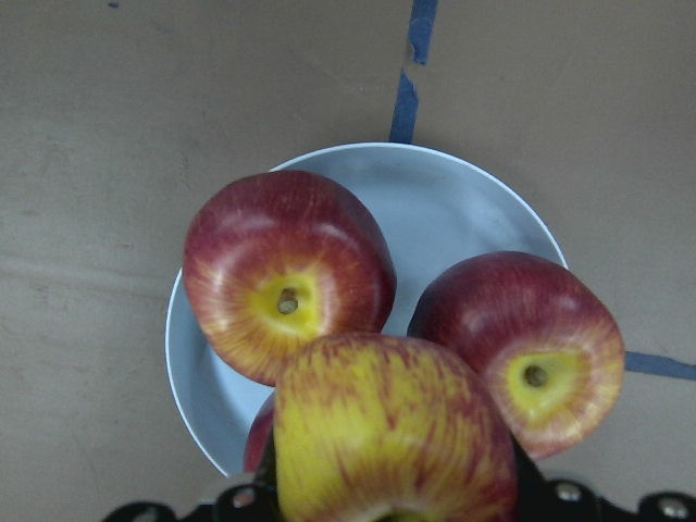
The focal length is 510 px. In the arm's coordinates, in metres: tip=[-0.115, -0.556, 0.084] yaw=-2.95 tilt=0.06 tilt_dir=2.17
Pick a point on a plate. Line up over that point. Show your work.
Plate: pixel (443, 212)
Going straight down, the gripper lands at: (370, 350)
Error right in the image ≈ 0.033 m
Error up in the image ≈ 0.067 m
Image right, in the arm's axes = (cos(yaw), sin(yaw)) = (cos(-2.95), sin(-2.95)) = (-0.982, -0.190)
Image up, in the arm's axes = (-sin(yaw), cos(yaw)) = (0.190, -0.982)
Move = error right * image right + error up * image up = 0.033 * (-0.982, -0.190) + 0.067 * (0.190, -0.982) = (-0.020, -0.072) m
Target = tip + move = (-0.115, -0.556) + (-0.020, -0.072) = (-0.135, -0.628) m
Distance to move = sqrt((-0.020)^2 + (-0.072)^2) = 0.075 m
Lined up already (within 0.02 m)? 0.075 >= 0.02, so no
